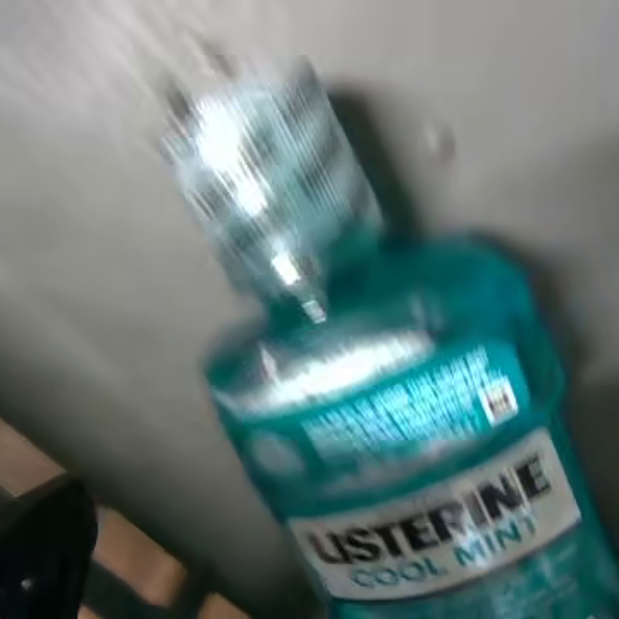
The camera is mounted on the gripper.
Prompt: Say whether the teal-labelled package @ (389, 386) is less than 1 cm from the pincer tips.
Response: No

